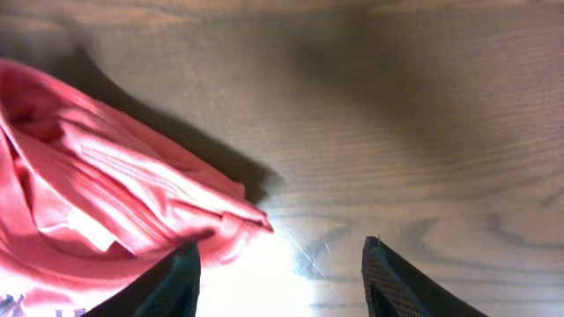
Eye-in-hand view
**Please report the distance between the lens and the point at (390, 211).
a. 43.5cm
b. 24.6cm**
b. 24.6cm

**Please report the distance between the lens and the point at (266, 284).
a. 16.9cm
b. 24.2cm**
b. 24.2cm

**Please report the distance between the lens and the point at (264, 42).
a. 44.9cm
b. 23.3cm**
b. 23.3cm

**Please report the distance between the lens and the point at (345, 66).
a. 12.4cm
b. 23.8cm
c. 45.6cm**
b. 23.8cm

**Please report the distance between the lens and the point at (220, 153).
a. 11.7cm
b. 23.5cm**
b. 23.5cm

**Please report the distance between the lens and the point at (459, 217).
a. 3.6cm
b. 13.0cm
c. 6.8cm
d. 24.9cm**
d. 24.9cm

